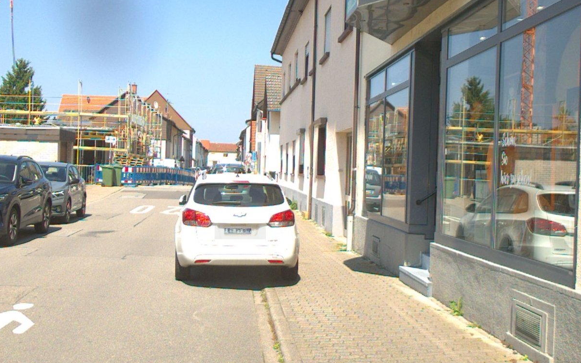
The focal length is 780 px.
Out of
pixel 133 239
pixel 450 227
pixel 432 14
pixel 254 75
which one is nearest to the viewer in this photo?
pixel 450 227

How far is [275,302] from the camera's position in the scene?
9.36 meters

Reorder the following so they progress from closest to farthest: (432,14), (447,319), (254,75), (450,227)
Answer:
(447,319), (450,227), (432,14), (254,75)

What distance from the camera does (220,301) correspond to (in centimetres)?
979

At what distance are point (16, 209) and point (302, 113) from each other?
14.8 meters

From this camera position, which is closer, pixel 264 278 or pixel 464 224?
pixel 464 224

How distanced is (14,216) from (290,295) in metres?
7.14

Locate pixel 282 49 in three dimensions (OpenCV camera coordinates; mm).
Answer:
(-434, -6229, 38635)

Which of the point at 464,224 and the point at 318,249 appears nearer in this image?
the point at 464,224

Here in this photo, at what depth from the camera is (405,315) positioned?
8.52 m

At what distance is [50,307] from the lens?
28.0 ft

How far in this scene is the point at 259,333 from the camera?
7.85m

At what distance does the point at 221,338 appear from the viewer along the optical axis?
7.53 metres

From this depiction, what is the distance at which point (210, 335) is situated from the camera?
7663mm

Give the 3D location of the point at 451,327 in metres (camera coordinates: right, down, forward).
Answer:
(1.58, 1.37, 7.80)

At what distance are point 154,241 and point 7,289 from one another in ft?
22.2

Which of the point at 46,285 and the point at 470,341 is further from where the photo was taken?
the point at 46,285

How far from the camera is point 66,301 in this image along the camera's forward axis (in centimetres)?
894

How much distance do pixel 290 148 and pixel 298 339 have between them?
1013 inches

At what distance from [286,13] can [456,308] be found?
22670 millimetres

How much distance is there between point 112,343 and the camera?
7.05 meters

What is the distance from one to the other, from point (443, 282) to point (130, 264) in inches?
214

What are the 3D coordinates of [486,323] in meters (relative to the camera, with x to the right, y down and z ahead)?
(1.92, 1.33, 7.82)
